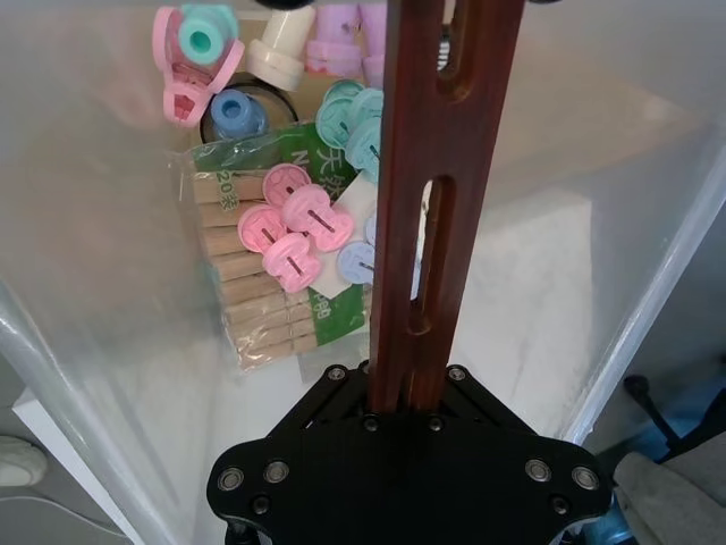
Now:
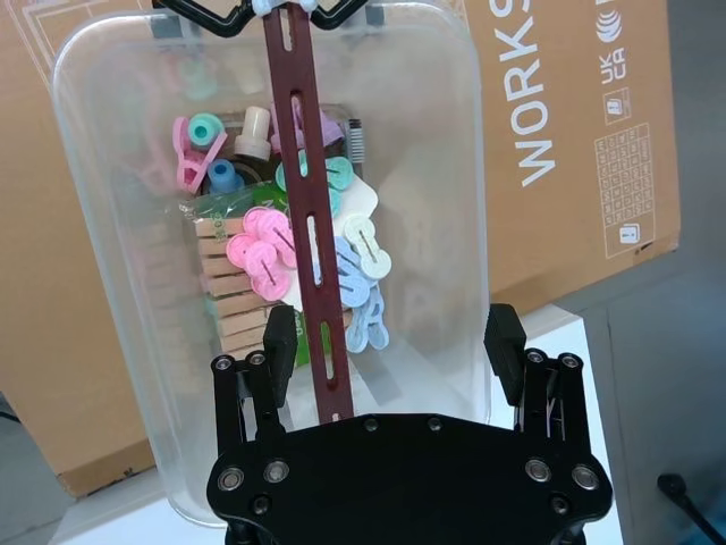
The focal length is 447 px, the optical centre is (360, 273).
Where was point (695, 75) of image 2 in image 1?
out of view
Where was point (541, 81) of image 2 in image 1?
out of view
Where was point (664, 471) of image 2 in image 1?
[631, 373]
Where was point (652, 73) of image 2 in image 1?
out of view
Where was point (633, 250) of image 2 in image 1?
[656, 130]
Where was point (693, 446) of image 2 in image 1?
[663, 352]
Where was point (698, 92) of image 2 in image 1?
out of view
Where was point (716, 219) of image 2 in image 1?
out of view
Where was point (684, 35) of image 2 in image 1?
out of view
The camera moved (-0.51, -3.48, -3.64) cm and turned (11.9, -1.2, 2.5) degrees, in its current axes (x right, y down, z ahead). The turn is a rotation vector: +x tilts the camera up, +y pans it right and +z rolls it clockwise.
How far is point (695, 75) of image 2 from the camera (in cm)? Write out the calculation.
In image 1: out of view, so can't triangulate
Depth ≈ 103.9 cm
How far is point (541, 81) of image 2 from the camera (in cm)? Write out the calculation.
In image 1: out of view, so can't triangulate
Depth ≈ 39.4 cm
